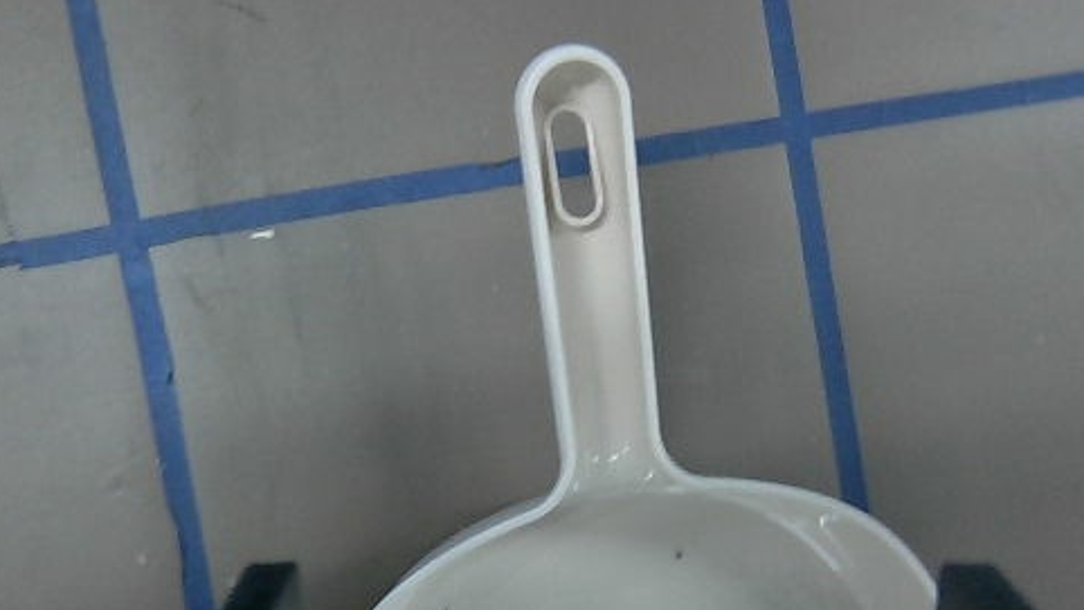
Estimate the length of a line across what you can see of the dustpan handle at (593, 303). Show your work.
Physical size: about 15.1 cm
Edges: (566, 46), (613, 480)
Apparent size = sqrt((613 - 566)^2 + (480 - 46)^2) = 437 px
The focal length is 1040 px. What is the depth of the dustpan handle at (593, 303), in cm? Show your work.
Distance = focal length * physical size / apparent size = 1040 * 15.1 / 437 = 35.9 cm
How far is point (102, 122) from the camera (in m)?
0.351
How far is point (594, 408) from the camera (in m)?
0.364
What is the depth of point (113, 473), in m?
0.349
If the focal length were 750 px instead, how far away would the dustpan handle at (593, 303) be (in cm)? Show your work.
Distance = focal length * physical size / apparent size = 750 * 15.1 / 437 = 25.9 cm
